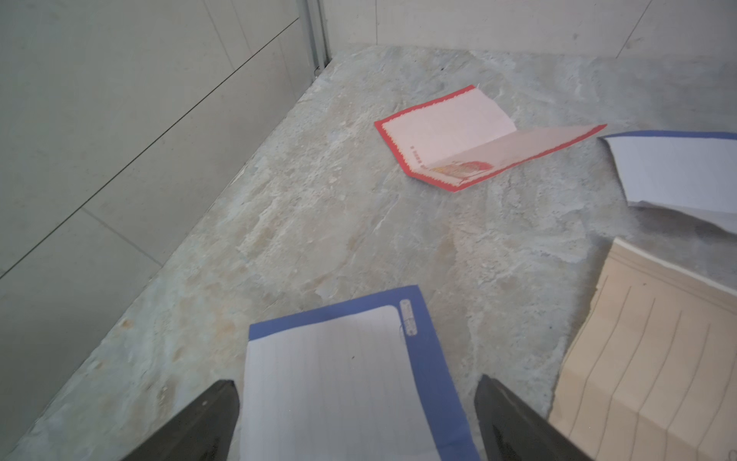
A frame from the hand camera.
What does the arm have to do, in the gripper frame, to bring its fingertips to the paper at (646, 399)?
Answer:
Right 5.9 inches, down 1.6 inches, forward 0.9 inches.
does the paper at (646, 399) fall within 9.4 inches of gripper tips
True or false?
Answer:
True.
